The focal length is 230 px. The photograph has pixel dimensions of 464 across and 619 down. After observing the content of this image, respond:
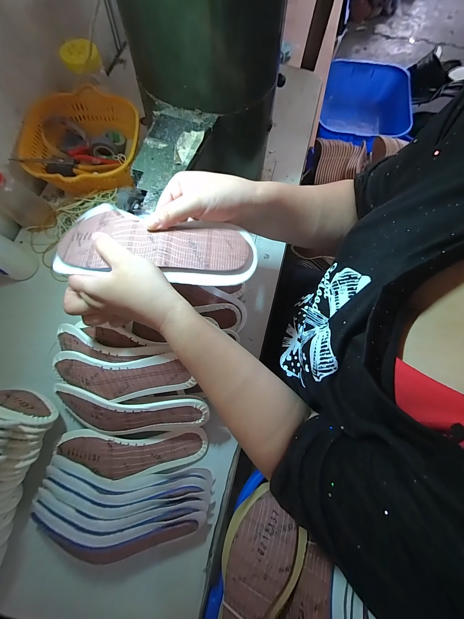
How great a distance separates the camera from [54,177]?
1.313 ft

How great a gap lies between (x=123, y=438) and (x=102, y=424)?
3.8cm

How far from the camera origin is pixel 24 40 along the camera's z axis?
0.407 m

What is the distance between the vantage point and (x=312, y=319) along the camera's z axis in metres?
0.282

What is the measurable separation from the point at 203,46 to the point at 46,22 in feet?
1.420

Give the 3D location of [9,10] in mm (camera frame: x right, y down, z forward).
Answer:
(-358, -481, 375)

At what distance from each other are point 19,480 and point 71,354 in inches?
6.76

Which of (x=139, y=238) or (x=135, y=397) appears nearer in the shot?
(x=139, y=238)

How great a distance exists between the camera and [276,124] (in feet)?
1.848

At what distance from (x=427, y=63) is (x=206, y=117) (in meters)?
1.748

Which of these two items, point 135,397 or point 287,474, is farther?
point 135,397

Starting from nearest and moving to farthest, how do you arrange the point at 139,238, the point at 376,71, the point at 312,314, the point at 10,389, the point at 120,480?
the point at 139,238 < the point at 312,314 < the point at 120,480 < the point at 10,389 < the point at 376,71

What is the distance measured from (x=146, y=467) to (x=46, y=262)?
0.404 meters

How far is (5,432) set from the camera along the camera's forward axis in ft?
0.881

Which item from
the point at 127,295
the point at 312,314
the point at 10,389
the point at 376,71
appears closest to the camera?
the point at 127,295

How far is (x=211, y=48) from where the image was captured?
0.853 ft

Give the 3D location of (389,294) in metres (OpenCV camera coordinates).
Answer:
(0.127, -0.012, 0.187)

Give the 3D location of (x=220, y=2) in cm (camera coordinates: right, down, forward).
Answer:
(-1.2, -30.3, 23.0)

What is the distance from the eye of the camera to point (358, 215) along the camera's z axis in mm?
321

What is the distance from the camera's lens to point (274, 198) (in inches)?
10.65

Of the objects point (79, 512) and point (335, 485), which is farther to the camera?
point (79, 512)

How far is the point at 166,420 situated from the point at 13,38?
0.670 meters

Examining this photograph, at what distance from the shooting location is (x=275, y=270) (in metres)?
0.466
